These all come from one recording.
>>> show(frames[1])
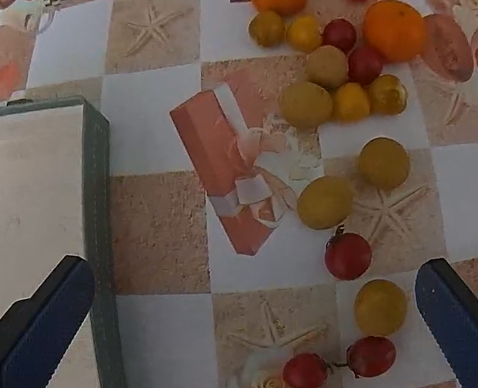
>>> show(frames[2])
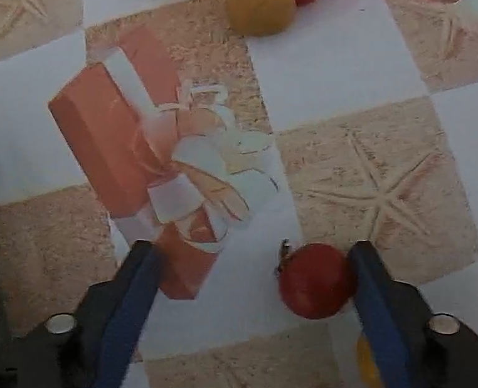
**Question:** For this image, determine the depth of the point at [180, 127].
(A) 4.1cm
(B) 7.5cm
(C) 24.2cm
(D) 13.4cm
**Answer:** D

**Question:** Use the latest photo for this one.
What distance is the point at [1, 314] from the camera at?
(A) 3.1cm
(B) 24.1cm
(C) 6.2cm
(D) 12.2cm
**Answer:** D

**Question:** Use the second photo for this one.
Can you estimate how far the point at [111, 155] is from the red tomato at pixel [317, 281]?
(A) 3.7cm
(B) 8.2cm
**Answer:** B

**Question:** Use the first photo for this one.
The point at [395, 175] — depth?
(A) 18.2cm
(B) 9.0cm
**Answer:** A

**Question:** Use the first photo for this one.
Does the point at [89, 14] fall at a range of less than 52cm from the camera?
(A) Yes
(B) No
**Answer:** A

